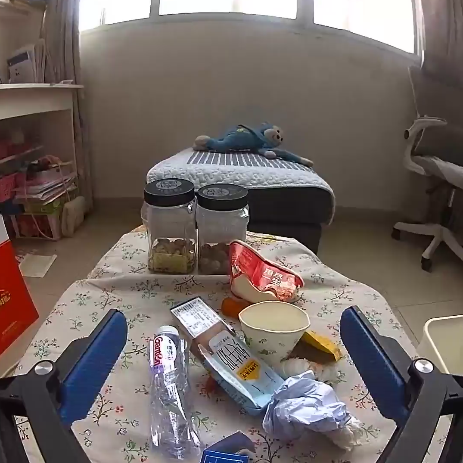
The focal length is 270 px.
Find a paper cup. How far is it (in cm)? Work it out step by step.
Pixel: (273, 327)
Endpoints: (251, 348), (290, 303)
Size in pixels = √((290 - 251)² + (348 - 303)²) = 60 px
Actual size ≈ 7.5 cm
Depth = focal length × actual size / size in pixels = 270 × 7.5 / 60 = 33.8 cm
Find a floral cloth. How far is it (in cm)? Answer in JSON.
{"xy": [115, 443], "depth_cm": 20.4}
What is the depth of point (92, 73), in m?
1.069
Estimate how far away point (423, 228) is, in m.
1.188
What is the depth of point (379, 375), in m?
0.073
